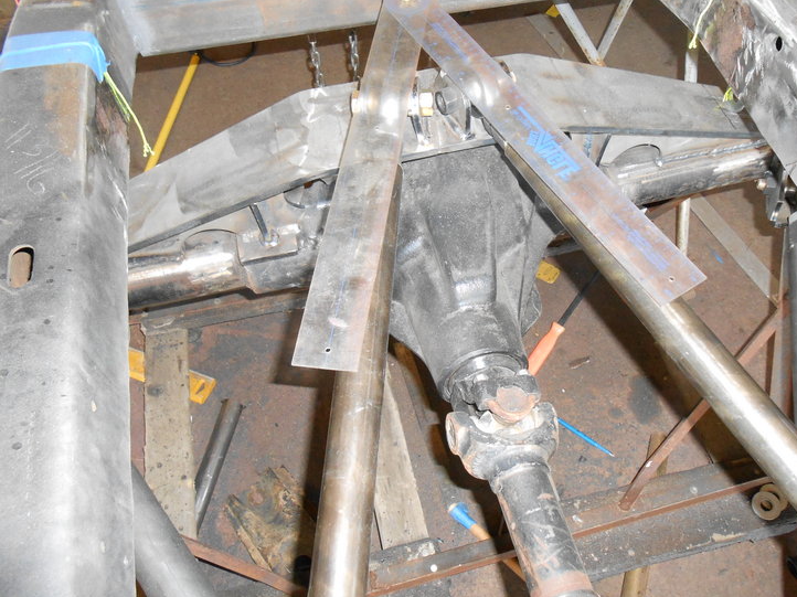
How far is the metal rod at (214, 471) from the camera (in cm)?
122.4
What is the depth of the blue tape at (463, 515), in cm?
117.7
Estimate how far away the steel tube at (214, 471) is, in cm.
122.4
